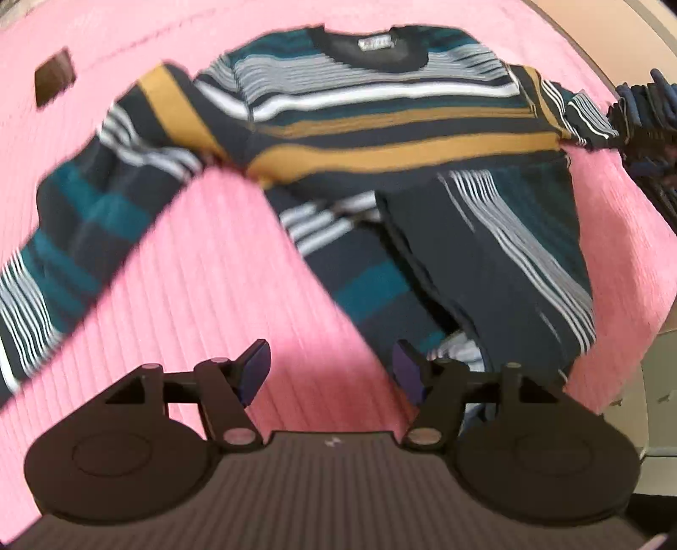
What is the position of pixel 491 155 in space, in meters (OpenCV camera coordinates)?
(0.165, -0.134, 0.290)

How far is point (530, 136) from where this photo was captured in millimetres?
318

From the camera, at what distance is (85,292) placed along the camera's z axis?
19.4cm

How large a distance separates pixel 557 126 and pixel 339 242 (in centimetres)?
40.0

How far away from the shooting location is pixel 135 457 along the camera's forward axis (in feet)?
0.157

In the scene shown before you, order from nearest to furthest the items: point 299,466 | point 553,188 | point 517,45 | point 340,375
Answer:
point 299,466 < point 340,375 < point 553,188 < point 517,45

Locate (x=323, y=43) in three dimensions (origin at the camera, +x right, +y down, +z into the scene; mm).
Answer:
(-18, -285, 300)

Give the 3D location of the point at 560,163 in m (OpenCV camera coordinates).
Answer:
(0.294, -0.155, 0.317)

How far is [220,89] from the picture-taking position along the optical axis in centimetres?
24.8

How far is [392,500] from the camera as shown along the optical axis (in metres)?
0.045

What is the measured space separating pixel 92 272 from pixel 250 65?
257 mm

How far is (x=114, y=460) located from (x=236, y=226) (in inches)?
8.20

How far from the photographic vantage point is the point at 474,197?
0.883ft

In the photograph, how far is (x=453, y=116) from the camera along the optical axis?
0.297m

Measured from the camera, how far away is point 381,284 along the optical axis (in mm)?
236

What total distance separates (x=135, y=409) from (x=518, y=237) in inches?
12.30

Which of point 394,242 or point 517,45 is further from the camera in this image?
point 517,45

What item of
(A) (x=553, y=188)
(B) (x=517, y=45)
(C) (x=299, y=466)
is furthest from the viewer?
(B) (x=517, y=45)

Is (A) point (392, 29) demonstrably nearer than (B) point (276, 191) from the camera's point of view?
No

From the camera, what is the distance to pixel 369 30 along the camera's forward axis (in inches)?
13.13

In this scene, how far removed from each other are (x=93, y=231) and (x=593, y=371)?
20.31 inches

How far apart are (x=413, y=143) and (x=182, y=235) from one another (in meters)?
0.220

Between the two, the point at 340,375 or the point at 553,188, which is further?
the point at 553,188
